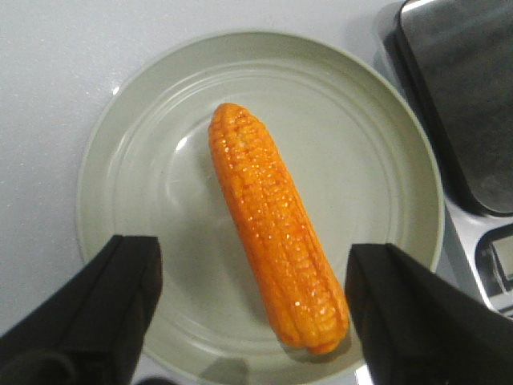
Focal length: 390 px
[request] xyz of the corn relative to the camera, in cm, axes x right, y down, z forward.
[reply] [2.2, 5.8, 18.5]
